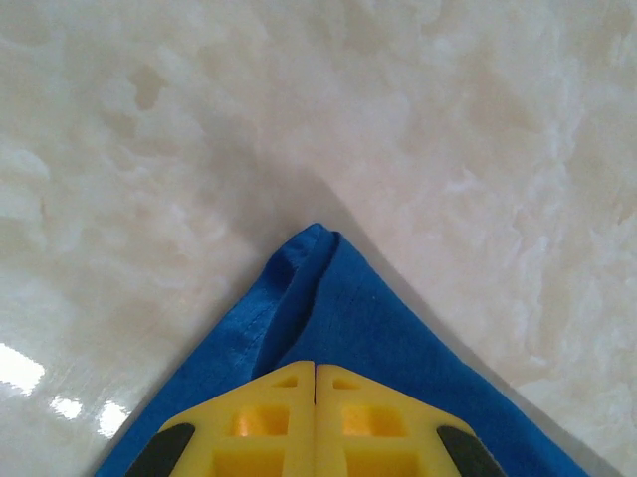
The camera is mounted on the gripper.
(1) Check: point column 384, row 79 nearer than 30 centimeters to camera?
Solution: yes
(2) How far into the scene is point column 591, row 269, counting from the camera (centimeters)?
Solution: It's about 22.2 centimeters away.
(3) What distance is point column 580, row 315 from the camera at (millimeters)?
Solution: Somewhere near 226 millimeters.
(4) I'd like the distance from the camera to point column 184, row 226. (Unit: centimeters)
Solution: About 14.1 centimeters.
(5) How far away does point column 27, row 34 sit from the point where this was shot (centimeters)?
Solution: 11.6 centimeters, roughly.
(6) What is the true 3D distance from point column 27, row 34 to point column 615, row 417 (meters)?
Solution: 0.365 meters or so.
